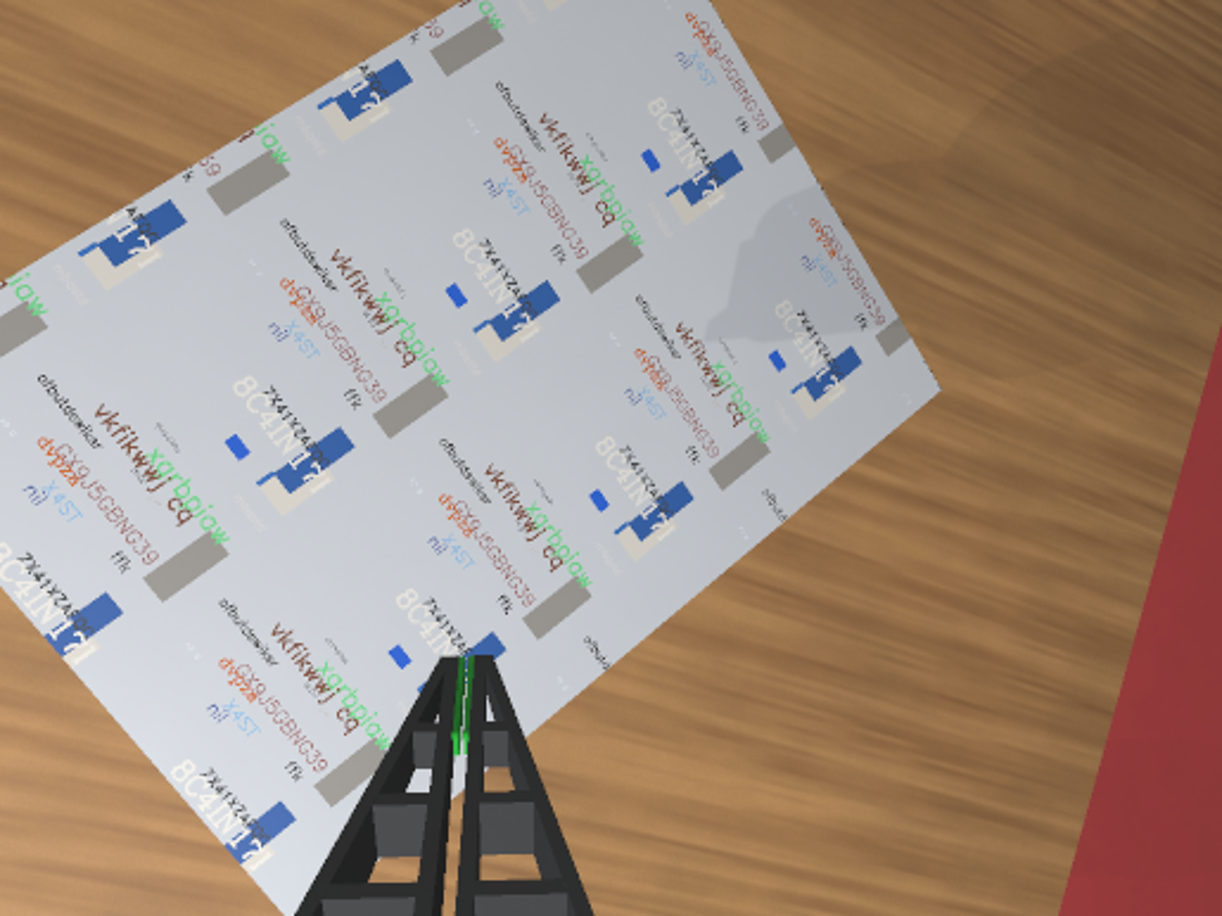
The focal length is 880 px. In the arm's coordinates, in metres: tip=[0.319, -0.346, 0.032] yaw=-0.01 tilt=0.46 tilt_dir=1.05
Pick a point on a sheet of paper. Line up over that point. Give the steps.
Sheet of paper: pixel (411, 390)
Spot straight below the gripper: (400, 571)
Error right in the picture ≈ 0.004 m
Error up in the picture ≈ 0.058 m
Picture right, in the arm's axes = (cos(yaw), sin(yaw)) = (cos(-0.01), sin(-0.01)) = (1.000, -0.010)
Picture up, in the arm's axes = (-sin(yaw), cos(yaw)) = (0.010, 1.000)
Move = error right · picture right + error up · picture up = 0.004 · (1.000, -0.010) + 0.058 · (0.010, 1.000) = (0.005, 0.058) m
Goal = tip + move = (0.319, -0.346) + (0.005, 0.058) = (0.324, -0.288) m
Length of the move = √(0.005² + 0.058²) = 0.058 m
Lined up before moving (within 0.02 m)? 0.058 ≥ 0.02, so no
